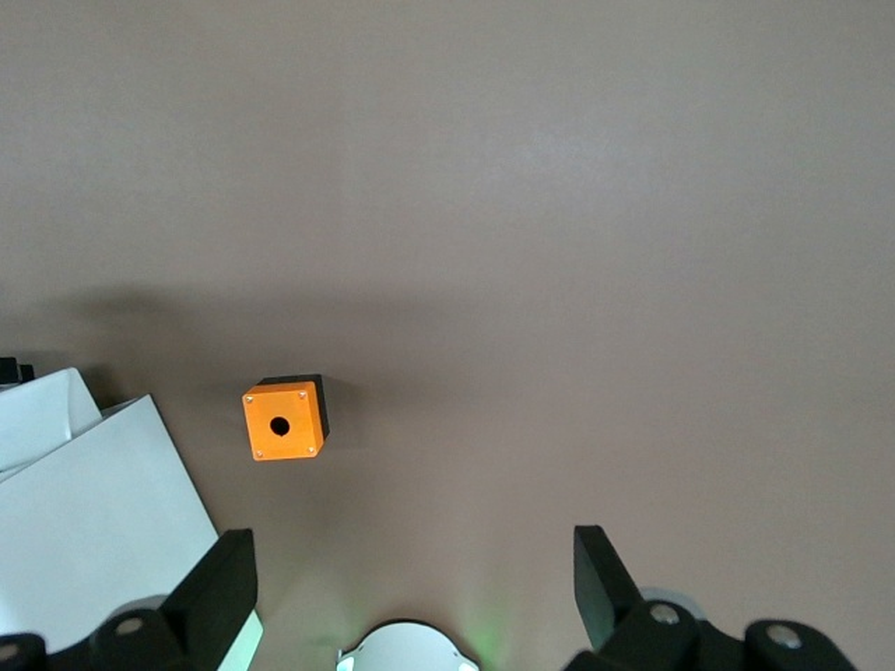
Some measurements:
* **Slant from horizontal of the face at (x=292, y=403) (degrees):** 3
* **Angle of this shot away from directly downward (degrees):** 14
